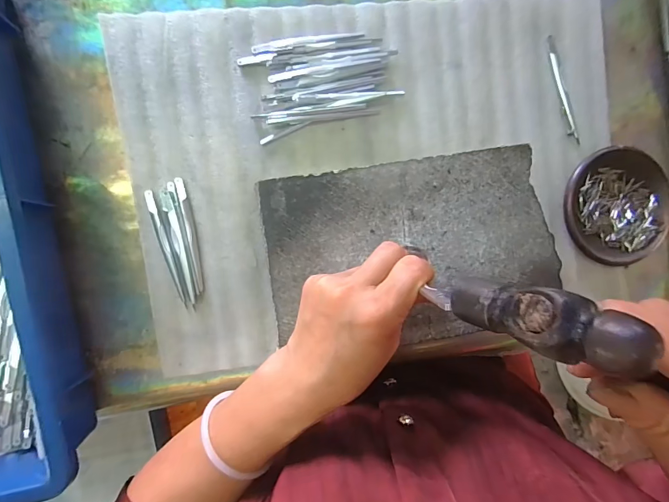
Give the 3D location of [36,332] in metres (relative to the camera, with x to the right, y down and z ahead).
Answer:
(-0.212, 0.058, 0.273)

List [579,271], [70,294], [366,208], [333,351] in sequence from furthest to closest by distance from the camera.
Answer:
[579,271], [70,294], [366,208], [333,351]

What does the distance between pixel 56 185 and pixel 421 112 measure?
333mm

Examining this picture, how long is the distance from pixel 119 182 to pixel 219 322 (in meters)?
0.153

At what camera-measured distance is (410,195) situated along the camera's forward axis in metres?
0.302

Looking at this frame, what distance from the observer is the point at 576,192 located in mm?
359

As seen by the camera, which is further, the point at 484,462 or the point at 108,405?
the point at 108,405

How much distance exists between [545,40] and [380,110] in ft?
0.592

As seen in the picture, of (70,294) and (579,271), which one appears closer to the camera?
(70,294)

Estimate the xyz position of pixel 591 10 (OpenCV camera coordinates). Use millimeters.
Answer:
(253, -237, 363)

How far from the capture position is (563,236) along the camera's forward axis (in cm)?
36.2

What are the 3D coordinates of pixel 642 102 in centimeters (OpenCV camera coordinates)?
(31.9, -15.4, 37.6)

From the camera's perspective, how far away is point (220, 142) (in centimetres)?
34.3

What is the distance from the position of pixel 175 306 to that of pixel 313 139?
199 mm

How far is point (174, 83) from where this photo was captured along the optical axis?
1.120ft

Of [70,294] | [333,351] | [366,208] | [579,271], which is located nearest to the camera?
[333,351]

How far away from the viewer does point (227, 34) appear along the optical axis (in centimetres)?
34.1

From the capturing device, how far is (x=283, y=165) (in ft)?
1.143

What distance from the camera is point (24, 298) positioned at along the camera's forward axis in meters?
0.269

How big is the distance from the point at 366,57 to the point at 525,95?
16.1cm

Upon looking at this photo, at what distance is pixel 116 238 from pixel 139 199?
0.041 meters

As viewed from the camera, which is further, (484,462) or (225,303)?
(225,303)

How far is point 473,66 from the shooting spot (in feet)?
1.176
